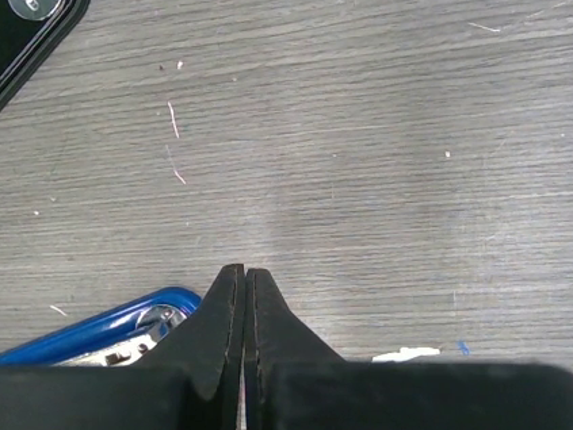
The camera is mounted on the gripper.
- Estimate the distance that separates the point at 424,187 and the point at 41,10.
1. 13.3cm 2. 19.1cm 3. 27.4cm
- 2
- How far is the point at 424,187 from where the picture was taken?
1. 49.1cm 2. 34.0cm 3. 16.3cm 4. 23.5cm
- 4
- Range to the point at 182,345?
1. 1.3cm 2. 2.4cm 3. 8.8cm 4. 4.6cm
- 3
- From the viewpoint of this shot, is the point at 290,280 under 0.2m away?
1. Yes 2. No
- 2
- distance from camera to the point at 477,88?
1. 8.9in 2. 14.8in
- 1
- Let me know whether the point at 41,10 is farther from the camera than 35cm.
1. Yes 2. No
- 2
